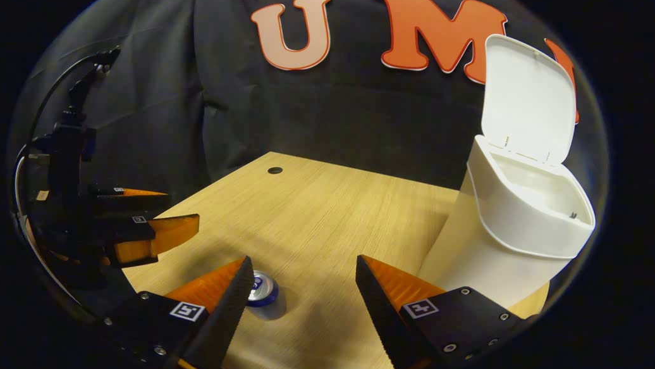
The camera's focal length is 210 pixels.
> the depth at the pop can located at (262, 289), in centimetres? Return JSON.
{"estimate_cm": 21.6}
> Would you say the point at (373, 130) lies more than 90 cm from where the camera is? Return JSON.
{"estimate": false}
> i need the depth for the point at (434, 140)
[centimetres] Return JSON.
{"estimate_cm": 49.2}
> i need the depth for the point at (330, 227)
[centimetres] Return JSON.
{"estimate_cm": 46.5}
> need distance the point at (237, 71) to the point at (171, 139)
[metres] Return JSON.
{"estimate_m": 0.401}
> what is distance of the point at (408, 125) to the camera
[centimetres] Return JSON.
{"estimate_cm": 50.6}
